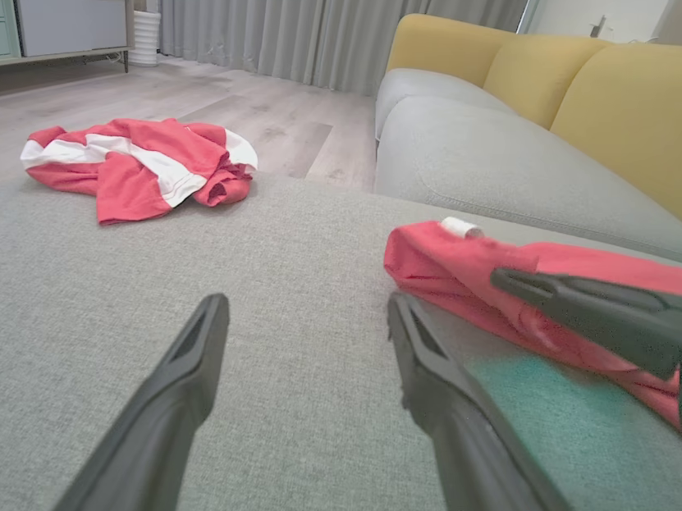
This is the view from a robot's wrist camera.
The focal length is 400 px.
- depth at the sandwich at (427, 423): Can't see any sandwich
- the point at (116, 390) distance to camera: 19.6 centimetres
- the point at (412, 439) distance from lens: 20.9 centimetres
